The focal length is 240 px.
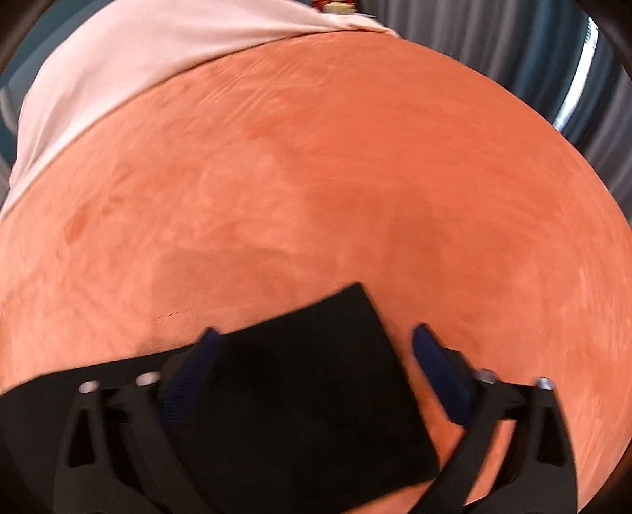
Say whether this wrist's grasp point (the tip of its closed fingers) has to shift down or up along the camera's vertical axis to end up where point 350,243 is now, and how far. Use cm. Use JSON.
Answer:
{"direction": "up", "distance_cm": 4.6}

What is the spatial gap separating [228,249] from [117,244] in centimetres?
11.4

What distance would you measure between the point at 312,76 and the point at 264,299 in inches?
12.83

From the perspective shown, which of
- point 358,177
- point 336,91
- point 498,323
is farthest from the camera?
point 336,91

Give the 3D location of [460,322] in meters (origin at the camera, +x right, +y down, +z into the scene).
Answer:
(0.084, 0.037, 0.119)

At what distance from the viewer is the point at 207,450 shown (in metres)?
0.090

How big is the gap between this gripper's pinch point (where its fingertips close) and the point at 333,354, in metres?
0.021

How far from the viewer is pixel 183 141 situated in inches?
8.64

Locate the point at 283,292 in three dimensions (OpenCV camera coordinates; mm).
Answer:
(-17, 19, 135)

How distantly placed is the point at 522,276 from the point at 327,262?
143mm

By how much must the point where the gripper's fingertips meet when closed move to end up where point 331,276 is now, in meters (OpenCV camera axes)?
(0.009, -0.027, 0.009)

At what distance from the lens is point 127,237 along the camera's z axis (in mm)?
161

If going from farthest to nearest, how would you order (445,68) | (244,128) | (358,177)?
(445,68) → (244,128) → (358,177)

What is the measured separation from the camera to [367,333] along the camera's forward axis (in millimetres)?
116

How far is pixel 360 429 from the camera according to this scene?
0.313 feet

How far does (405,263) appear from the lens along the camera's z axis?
0.138 meters

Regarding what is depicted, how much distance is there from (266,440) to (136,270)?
0.472 feet

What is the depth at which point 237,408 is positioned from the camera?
4.01 inches

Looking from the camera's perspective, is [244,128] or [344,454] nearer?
[344,454]

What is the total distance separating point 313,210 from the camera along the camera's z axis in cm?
16.0

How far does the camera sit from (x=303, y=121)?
216 mm

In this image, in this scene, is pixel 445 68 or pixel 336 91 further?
pixel 445 68

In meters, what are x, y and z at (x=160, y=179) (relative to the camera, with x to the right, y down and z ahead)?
(-0.147, -0.075, 0.191)

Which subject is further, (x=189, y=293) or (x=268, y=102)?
(x=268, y=102)

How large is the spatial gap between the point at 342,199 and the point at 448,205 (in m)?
0.080

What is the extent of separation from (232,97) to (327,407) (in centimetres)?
35.0

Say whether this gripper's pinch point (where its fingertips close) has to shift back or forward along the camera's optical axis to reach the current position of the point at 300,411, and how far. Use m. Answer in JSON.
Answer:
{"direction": "back", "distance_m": 0.028}
